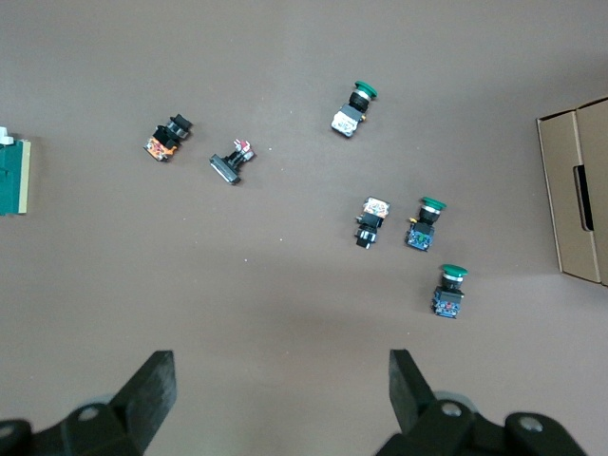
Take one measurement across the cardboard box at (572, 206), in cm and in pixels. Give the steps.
True span ≈ 23.9 cm
Opposite edges: (572, 109), (572, 275)
Apparent span = 275 − 109 = 166 px
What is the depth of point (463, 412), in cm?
10.2
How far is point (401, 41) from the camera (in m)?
0.551
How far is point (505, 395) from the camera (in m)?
0.595
